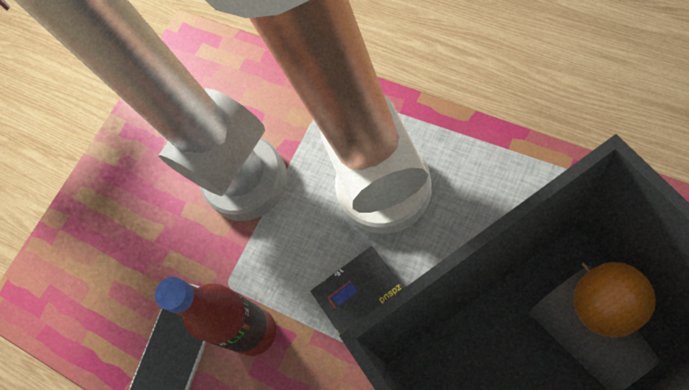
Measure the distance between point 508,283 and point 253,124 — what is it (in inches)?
13.92

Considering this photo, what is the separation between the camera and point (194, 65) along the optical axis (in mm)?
926

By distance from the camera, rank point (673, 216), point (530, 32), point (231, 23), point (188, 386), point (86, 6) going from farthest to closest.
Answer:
point (231, 23), point (530, 32), point (188, 386), point (673, 216), point (86, 6)

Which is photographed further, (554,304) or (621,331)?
(554,304)

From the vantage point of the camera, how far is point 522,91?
1.53 metres

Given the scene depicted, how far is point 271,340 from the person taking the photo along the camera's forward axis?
29.25 inches

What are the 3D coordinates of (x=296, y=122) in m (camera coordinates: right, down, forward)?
(-0.067, -0.103, 0.856)

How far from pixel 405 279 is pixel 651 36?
3.765 ft

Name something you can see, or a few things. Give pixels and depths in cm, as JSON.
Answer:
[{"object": "cup", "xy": [591, 347], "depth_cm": 61.2}, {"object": "bottle", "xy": [218, 315], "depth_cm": 60.4}, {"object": "box", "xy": [356, 289], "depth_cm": 72.4}]

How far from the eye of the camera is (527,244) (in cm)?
63.8

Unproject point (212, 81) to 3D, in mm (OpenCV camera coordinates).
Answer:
(-198, -170, 909)

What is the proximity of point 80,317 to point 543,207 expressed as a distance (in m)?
0.61

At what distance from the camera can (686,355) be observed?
0.64m

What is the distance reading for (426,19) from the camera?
1658 mm

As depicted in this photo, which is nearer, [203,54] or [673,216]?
[673,216]

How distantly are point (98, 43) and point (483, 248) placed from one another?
36.9 centimetres

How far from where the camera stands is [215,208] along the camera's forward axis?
0.79 meters

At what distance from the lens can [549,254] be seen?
2.366ft
